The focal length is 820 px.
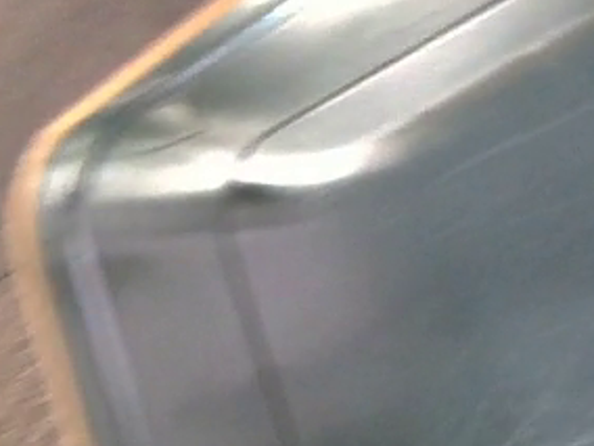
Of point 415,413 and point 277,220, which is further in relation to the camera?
point 277,220

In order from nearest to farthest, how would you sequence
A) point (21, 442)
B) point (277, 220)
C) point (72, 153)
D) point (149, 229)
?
point (72, 153) < point (149, 229) < point (277, 220) < point (21, 442)

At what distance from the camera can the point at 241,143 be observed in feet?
0.602

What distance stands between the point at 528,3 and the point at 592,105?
0.88 inches

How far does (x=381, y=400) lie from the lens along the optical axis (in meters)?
0.167

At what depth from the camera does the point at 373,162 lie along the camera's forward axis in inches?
6.53

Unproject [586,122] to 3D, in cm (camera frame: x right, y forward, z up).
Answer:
(5.1, 13.9, 1.8)

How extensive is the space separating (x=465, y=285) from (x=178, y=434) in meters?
0.062

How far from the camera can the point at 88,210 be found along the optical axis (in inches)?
5.86

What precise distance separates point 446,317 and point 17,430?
5.85 inches

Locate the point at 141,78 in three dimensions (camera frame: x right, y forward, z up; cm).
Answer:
(-2.4, 13.1, 2.2)

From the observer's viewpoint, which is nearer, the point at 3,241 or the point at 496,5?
the point at 496,5

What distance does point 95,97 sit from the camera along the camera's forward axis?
0.136 metres

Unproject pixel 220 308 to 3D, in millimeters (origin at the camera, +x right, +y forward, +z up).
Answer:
(-16, 180, -19)

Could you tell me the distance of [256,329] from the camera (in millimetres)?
187

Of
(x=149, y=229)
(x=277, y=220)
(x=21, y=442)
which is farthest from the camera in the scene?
(x=21, y=442)

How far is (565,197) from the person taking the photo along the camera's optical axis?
0.141 meters

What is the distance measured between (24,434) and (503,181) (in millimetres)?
166

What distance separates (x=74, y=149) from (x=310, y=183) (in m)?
0.053

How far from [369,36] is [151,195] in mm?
52

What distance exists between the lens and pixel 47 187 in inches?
5.63

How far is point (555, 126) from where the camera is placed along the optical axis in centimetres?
14.2

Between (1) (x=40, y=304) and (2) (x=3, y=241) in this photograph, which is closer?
(1) (x=40, y=304)
